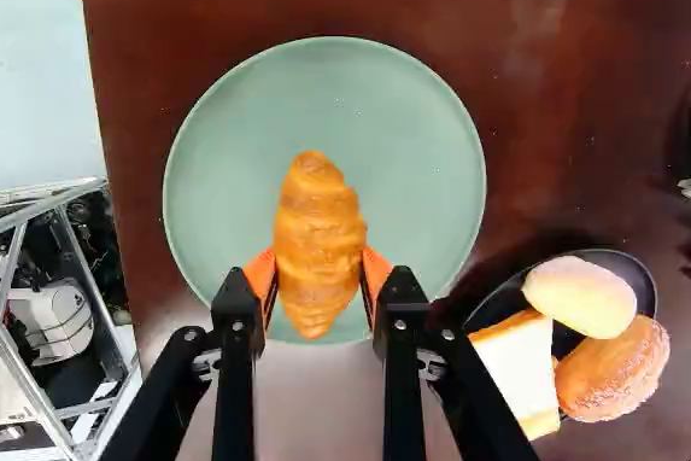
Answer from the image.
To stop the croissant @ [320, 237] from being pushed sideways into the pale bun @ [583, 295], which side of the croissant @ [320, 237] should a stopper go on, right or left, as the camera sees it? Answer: right
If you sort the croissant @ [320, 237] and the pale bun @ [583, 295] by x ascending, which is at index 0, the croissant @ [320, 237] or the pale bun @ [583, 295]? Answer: the croissant
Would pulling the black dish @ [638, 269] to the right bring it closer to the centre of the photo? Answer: no
